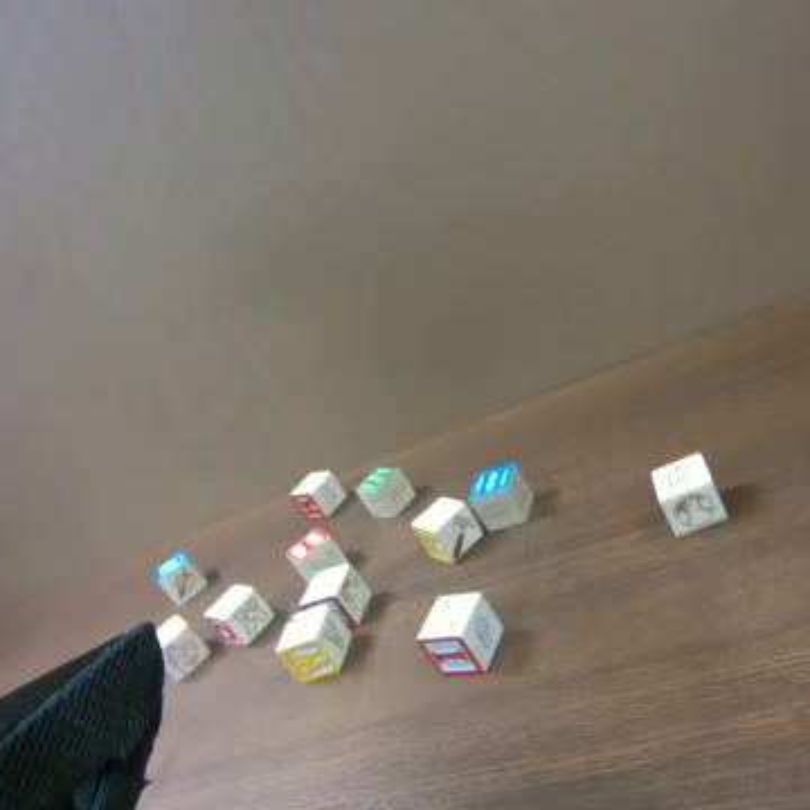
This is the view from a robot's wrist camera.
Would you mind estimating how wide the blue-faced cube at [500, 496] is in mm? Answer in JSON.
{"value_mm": 38}

